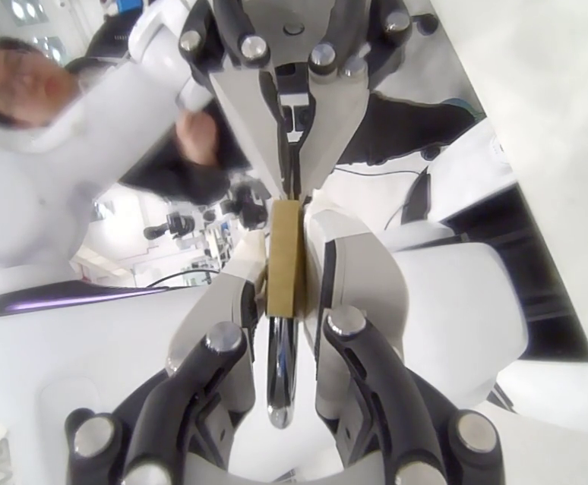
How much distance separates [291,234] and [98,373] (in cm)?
26.6

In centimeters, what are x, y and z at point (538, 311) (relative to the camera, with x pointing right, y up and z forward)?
(45.6, -13.0, 65.8)

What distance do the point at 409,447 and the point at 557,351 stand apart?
704 millimetres

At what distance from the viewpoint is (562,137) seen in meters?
0.265

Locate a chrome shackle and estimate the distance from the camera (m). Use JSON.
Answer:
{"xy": [279, 375], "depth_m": 0.103}

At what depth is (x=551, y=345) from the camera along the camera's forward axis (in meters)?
0.616

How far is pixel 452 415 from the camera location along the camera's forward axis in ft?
0.242

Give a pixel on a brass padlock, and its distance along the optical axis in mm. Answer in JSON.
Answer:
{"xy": [286, 256], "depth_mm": 106}

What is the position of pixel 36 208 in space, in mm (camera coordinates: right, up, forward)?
(-262, 34, 369)

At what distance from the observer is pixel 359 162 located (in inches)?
36.02

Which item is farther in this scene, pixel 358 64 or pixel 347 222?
pixel 358 64

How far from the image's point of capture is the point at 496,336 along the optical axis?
0.392 meters

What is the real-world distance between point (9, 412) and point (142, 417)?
282 millimetres

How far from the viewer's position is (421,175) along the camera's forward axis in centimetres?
86.8

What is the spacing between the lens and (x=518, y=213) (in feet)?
2.168

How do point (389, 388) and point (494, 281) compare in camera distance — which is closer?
point (389, 388)

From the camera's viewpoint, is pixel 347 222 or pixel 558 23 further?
pixel 558 23

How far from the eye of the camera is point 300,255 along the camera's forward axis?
0.108m

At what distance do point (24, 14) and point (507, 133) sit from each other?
5.397 metres
